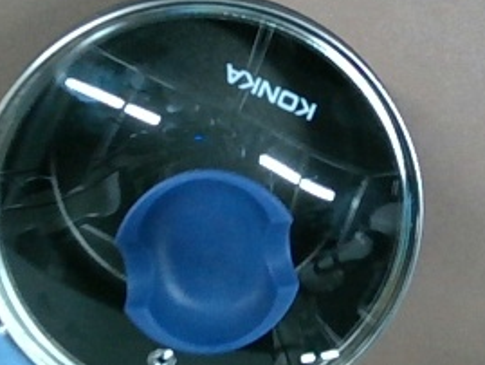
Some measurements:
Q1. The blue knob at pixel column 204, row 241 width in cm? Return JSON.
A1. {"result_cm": 5.3}

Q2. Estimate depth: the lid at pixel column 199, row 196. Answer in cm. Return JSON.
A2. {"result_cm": 22.1}

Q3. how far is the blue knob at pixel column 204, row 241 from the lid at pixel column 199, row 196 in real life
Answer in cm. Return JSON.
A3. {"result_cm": 1.7}

